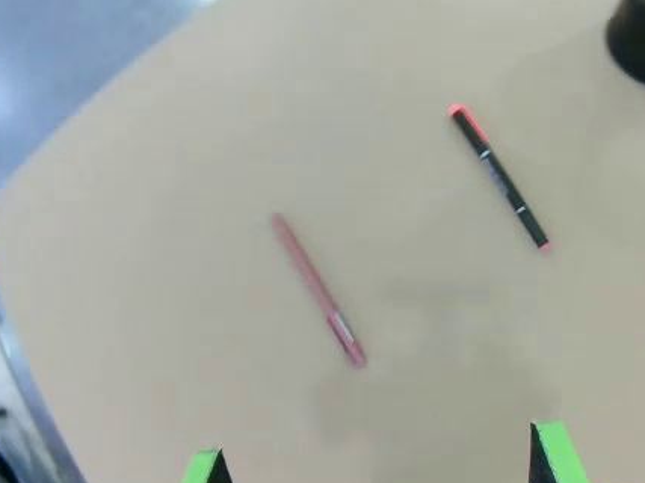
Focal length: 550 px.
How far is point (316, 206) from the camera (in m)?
0.444
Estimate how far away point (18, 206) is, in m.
0.497
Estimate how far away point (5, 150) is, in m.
1.638
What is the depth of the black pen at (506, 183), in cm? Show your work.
Physical span ≈ 13.7 cm
Edge pixels: (454, 106), (549, 248)
Span in pixels = √((549 - 454)² + (248 - 106)²) = 171 px
Distance from the camera = focal length × physical span / span in pixels = 550 × 13.7 / 171 = 44.1 cm
